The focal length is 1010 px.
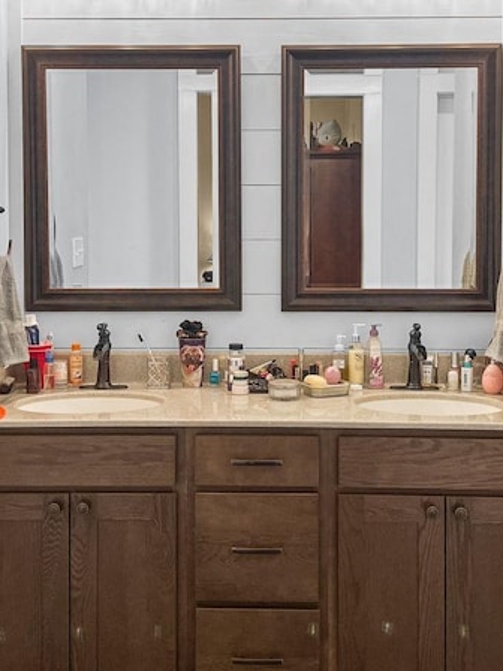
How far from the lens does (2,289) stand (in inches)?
111

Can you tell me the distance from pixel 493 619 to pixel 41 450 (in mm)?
1249

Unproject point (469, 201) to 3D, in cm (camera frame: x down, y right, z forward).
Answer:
(-41, 67, 308)

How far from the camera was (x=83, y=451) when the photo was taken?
8.67 ft

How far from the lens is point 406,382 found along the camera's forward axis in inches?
122

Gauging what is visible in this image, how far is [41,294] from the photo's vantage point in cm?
315

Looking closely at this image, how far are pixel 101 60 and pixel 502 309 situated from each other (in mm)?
1430

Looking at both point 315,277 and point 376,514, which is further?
point 315,277

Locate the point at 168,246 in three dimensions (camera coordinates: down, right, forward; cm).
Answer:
(-28, -26, 314)

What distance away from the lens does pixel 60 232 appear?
3139 mm

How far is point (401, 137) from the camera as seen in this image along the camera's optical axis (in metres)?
3.08

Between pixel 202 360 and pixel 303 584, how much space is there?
2.61ft

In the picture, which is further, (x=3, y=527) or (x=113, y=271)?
(x=113, y=271)

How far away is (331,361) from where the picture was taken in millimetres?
3135

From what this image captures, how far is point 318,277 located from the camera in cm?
313

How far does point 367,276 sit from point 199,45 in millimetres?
880

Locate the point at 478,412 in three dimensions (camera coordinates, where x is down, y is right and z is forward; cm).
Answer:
(22, 65, 287)

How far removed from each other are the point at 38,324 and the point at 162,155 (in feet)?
2.15

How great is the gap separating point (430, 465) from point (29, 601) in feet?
3.62

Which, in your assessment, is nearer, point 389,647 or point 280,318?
point 389,647

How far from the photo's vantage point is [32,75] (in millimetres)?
3103
